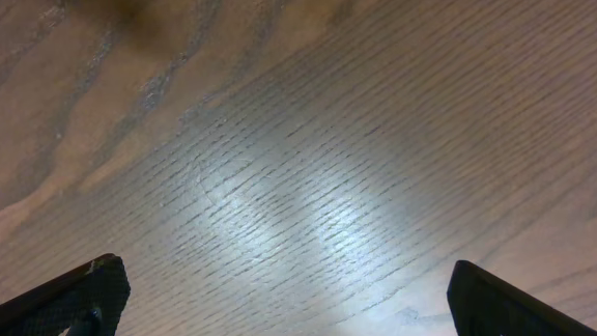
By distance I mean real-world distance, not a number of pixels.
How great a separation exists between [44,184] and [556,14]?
0.826 feet

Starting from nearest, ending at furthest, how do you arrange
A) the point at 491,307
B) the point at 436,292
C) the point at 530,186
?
the point at 491,307 < the point at 530,186 < the point at 436,292

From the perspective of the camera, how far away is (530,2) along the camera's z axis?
14.9 centimetres

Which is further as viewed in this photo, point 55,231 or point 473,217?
point 473,217

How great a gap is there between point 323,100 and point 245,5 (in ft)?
0.174

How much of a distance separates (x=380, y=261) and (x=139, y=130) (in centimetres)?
15.5

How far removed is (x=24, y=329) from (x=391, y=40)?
154mm

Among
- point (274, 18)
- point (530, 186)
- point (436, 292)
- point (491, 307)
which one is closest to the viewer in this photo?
point (491, 307)

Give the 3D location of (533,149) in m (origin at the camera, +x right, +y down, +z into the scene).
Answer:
(0.126, -0.010, 0.185)

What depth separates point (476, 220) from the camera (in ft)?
0.666

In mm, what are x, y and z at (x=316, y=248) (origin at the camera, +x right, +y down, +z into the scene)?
(10, 47, 197)

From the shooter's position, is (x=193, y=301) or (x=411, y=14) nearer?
(x=411, y=14)

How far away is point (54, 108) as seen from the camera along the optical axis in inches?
5.62

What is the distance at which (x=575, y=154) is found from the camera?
19.0 cm

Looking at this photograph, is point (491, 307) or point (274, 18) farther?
point (274, 18)

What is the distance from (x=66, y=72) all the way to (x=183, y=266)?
0.116 meters

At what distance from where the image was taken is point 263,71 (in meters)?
0.147

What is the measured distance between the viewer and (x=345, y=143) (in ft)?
0.554

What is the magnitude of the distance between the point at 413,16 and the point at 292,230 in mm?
122

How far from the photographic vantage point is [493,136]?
0.584 ft

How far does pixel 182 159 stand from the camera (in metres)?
0.161

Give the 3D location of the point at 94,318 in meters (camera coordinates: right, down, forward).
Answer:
(-0.050, 0.037, 0.080)

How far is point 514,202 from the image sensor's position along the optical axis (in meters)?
0.201
